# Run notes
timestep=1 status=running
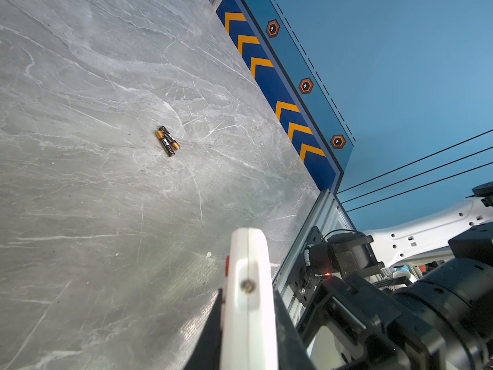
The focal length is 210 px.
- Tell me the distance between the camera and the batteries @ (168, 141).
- 34.8 cm
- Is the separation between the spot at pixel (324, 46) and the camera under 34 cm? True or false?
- false
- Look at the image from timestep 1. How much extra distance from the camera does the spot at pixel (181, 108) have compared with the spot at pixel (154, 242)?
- 12.2 cm
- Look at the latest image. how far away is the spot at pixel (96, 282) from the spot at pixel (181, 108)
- 30.1 cm
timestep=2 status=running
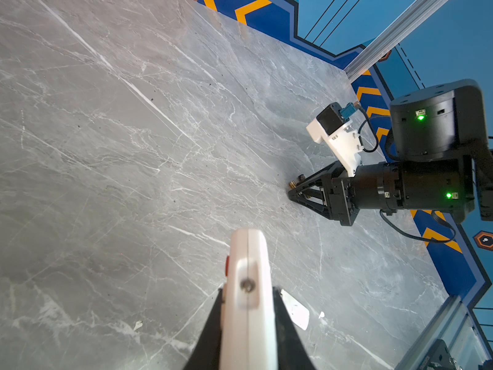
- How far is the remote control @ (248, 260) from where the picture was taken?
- 7.5 cm
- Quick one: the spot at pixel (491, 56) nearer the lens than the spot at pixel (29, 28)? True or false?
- false
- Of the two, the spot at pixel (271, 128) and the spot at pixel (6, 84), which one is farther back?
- the spot at pixel (271, 128)
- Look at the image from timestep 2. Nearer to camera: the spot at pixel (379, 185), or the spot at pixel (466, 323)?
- the spot at pixel (379, 185)
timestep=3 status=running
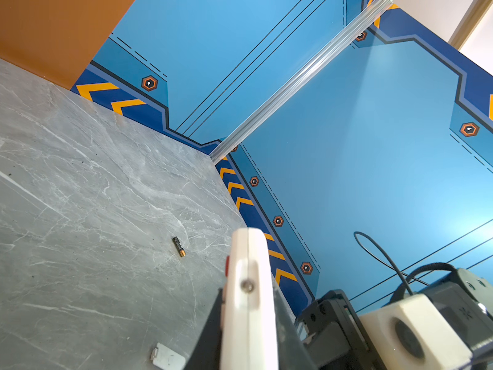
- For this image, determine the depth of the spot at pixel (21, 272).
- 24.1 cm
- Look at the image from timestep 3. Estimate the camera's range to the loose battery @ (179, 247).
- 45.7 cm
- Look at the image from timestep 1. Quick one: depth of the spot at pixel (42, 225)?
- 21.8 cm
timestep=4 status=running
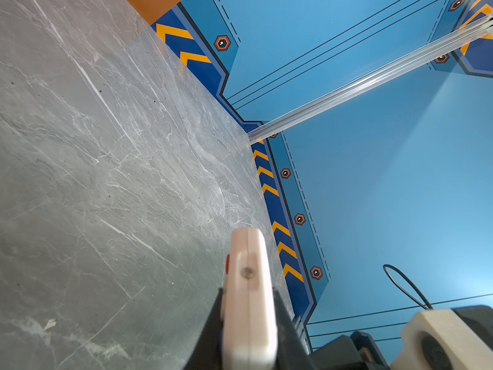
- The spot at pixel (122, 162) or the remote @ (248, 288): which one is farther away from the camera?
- the spot at pixel (122, 162)
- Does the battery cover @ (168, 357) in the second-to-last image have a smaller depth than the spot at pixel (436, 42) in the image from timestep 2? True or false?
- true
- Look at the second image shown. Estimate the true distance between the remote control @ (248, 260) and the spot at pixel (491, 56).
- 80.2 cm
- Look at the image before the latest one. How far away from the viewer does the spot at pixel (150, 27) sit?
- 48.2 cm
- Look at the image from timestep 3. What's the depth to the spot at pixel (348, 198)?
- 76.3 cm
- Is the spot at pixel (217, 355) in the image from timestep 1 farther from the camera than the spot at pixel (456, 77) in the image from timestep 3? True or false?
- false
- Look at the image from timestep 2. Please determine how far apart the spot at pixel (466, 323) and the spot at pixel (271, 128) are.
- 68.5 cm
